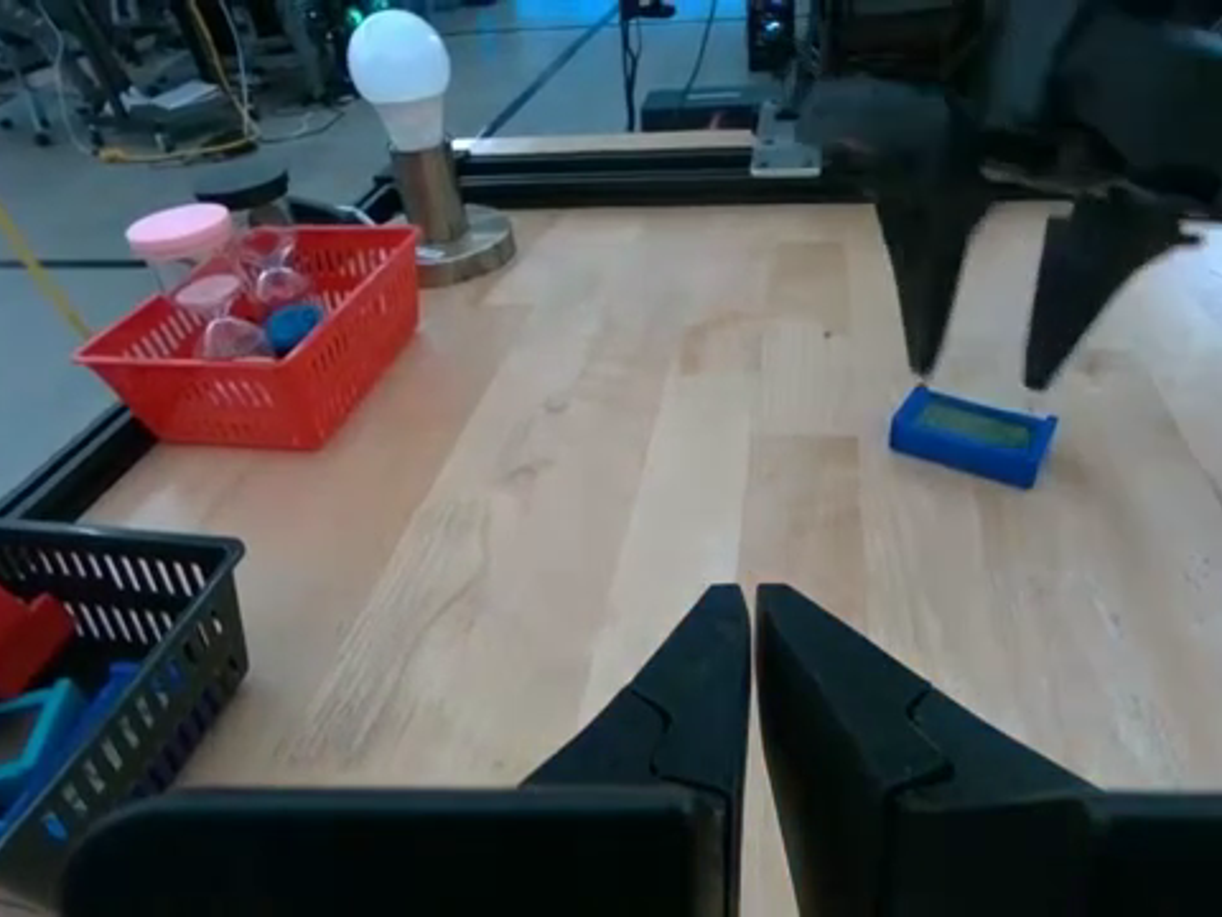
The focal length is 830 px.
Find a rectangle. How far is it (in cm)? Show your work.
Location: (973, 431)
Opposite edges: (895, 416), (1048, 454)
Span in the image = sqrt((1048 - 895)^2 + (454 - 416)^2) = 158 px
Physical span: about 6.3 cm
Distance from the camera = focal length * physical span / span in the image = 830 * 6.3 / 158 = 33.1 cm
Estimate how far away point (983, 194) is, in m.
0.285
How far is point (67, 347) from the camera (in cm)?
223.0
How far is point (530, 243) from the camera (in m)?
0.567
